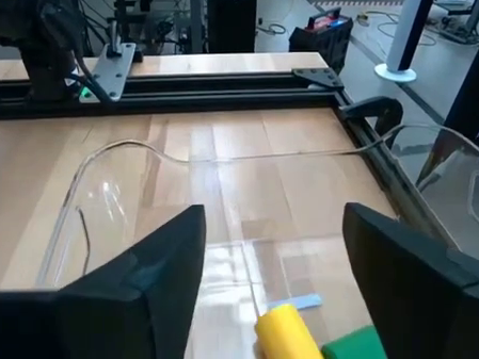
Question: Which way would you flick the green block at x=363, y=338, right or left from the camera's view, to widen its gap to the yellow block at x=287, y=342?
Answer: right

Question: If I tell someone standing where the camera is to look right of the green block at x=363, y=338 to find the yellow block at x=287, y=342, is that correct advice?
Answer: no

